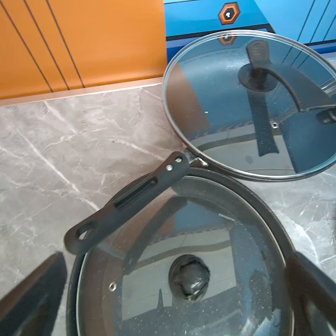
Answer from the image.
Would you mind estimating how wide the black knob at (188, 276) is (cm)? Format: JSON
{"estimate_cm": 4.3}
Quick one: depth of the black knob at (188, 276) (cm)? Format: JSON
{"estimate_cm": 24.0}
